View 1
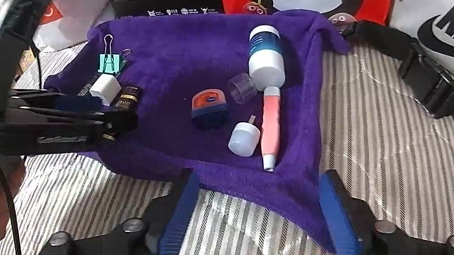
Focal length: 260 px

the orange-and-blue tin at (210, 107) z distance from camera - 242mm
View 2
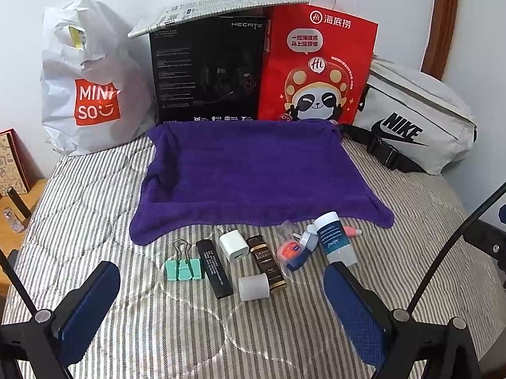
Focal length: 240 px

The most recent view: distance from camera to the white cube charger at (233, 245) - 289mm
